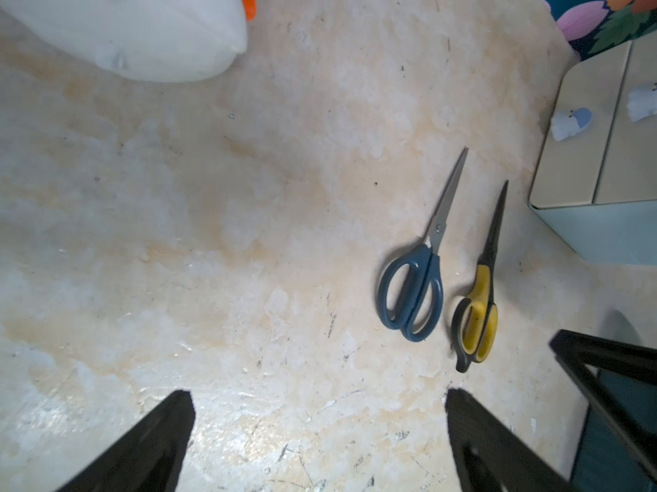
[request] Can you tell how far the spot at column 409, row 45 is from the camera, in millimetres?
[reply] It's roughly 221 millimetres from the lens.
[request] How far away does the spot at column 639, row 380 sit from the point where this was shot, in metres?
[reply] I'd estimate 0.137 metres.
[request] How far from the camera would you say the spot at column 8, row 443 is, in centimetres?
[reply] I'd estimate 12.4 centimetres.
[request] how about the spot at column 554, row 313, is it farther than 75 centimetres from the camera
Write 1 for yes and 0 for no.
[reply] 0
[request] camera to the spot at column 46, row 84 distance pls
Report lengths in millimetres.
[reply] Roughly 127 millimetres.
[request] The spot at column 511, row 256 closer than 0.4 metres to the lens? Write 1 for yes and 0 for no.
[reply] 1
